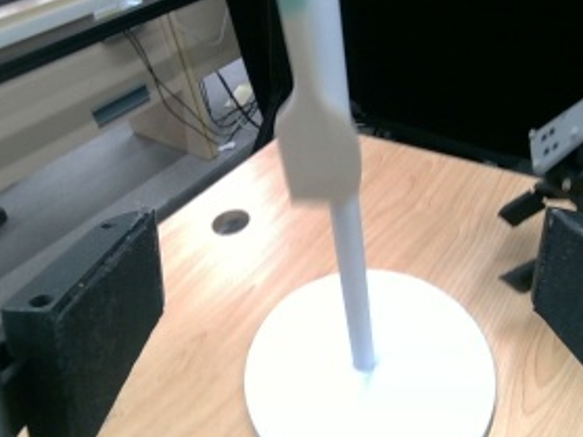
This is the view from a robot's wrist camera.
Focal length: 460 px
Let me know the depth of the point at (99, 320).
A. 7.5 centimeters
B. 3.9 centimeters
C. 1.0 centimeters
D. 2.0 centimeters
A.
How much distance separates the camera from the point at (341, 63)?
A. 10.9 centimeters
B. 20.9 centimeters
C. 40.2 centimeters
B.
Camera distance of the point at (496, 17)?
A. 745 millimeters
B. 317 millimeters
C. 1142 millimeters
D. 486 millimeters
C.
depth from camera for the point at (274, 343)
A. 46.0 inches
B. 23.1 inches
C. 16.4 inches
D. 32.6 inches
C.
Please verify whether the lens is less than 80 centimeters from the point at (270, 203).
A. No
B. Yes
B.
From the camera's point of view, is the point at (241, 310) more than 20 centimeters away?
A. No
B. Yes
B.
